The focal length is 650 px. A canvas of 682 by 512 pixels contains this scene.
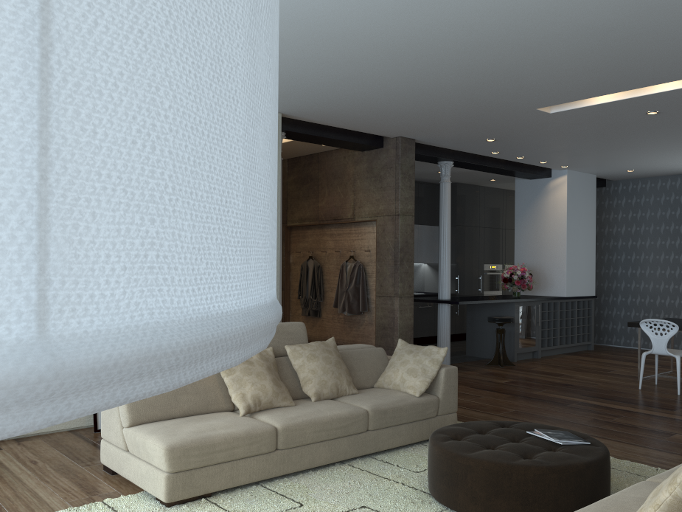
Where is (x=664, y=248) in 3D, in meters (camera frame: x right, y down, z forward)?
(5.52, -0.12, 11.16)

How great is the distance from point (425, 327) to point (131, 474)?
820 cm

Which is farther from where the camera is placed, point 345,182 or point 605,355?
point 605,355

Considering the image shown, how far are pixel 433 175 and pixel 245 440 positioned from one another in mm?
8226

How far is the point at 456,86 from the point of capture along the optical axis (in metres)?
5.82

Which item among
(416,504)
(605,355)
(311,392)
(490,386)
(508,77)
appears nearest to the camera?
(416,504)

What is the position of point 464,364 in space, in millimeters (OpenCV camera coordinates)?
(1791, 1562, 9432)

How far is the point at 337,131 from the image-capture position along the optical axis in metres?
7.77

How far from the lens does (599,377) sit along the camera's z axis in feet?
27.5

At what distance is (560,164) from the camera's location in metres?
10.1

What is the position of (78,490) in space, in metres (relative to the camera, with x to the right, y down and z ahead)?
(-1.61, 1.44, 4.00)

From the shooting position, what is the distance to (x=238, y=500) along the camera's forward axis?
3802 mm

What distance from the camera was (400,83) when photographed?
5.75 m

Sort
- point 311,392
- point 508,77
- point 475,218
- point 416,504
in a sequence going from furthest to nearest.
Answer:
point 475,218 → point 508,77 → point 311,392 → point 416,504

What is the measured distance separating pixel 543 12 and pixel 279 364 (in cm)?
303

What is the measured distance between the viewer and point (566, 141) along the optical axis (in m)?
8.25

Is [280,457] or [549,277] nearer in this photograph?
[280,457]

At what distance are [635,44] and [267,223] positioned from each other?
5.15 meters

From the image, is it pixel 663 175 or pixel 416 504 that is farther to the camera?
pixel 663 175

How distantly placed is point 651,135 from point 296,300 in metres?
5.22

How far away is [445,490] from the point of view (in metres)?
3.68

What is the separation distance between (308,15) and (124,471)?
10.2 feet

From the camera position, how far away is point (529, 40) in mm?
4639
